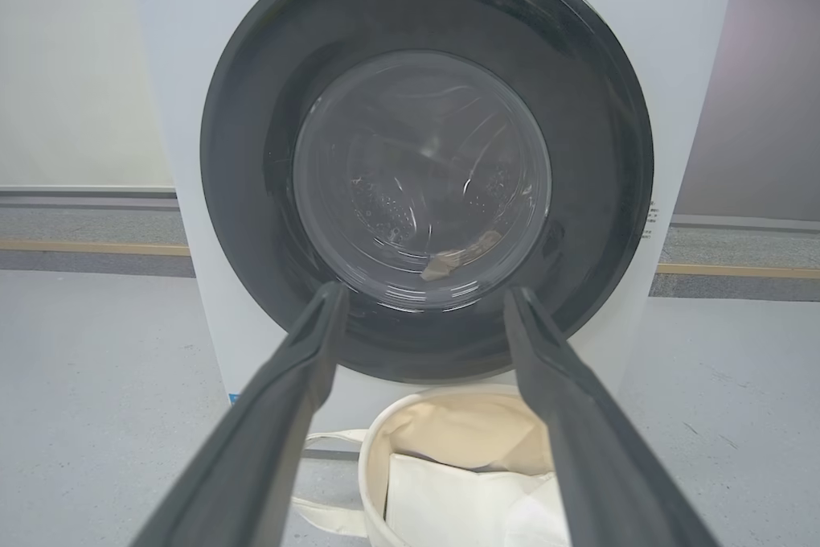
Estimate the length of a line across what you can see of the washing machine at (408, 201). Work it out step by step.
Physical size ≈ 58.3 cm
Opposite edges: (178, 201), (674, 201)
Size in pixels = 674 - 178 = 496 px
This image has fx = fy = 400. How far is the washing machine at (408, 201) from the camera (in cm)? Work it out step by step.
Depth = focal length * physical size / size in pixels = 400 * 58.3 / 496 = 47.0 cm
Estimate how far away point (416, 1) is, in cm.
35.6
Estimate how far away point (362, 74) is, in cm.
42.1
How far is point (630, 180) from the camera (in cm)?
39.7
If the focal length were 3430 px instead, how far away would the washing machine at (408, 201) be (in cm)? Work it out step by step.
Depth = focal length * physical size / size in pixels = 3430 * 58.3 / 496 = 403.2 cm
